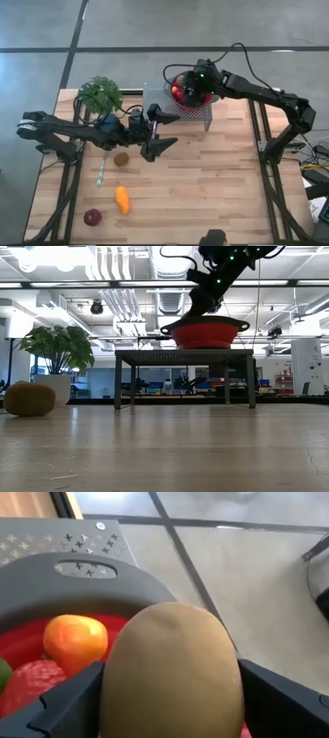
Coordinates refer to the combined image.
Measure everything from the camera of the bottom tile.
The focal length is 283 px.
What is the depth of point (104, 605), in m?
0.152
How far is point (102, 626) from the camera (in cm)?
14.5
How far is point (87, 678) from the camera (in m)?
0.089
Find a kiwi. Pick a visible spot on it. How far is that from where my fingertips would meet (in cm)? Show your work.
Where the fingertips would meet: at (177, 675), depth ≈ 10.9 cm
Kiwi: at (171, 693), depth ≈ 8.1 cm
Ahead = object depth - fingertip depth = 8.1 - 10.9 = -2.8 cm
Right of the fingertips ≈ -0.4 cm
Down from the fingertips ≈ 0.0 cm
Total distance = sqrt(ahead^2 + right^2 + down^2) = sqrt((-2.8)^2 + (-0.4)^2 + 0.0^2) = 2.8 cm
